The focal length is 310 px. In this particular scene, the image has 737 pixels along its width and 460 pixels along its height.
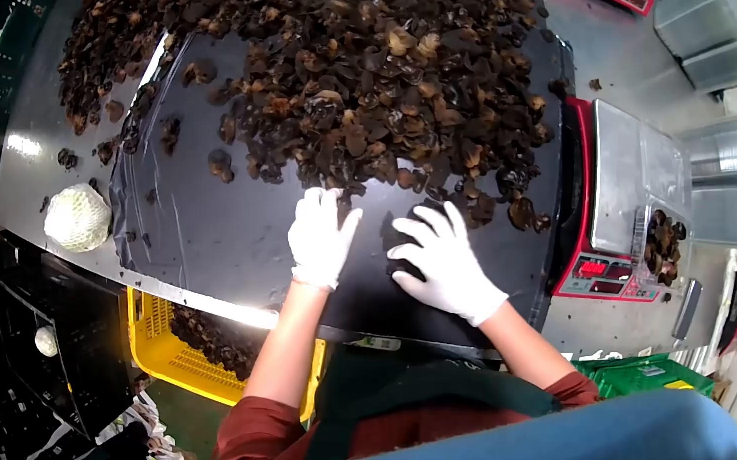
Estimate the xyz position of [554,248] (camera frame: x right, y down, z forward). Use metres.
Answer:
(0.305, 0.028, 0.437)

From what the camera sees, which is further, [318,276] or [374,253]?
[374,253]

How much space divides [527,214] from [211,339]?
2.891 ft

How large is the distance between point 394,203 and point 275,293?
221 mm

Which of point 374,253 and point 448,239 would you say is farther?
point 374,253

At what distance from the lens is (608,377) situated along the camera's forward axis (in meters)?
0.46

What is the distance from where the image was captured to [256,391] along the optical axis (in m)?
0.32

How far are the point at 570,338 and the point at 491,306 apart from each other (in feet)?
0.89

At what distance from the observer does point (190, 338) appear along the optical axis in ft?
2.74

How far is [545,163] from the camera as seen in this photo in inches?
17.22

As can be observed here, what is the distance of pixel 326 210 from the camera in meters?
0.38

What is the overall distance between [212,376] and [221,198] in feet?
2.07

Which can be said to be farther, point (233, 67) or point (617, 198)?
point (233, 67)

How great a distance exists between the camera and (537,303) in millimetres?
443

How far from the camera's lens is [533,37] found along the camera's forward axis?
42.3cm

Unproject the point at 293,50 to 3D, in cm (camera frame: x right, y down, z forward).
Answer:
(-9.9, -23.9, 34.9)

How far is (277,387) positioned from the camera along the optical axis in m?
0.32

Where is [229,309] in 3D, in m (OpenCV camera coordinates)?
(-0.221, 0.126, 0.443)

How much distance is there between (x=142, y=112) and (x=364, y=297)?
0.49 meters

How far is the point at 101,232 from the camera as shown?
1.267 ft

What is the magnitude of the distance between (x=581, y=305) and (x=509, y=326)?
24.4 cm
